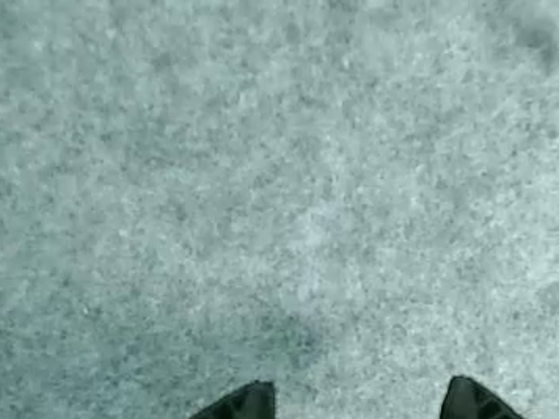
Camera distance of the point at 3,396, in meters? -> 0.144
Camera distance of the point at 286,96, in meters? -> 0.143
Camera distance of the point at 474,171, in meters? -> 0.147
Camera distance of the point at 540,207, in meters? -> 0.148
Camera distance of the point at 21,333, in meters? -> 0.144
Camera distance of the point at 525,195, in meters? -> 0.148
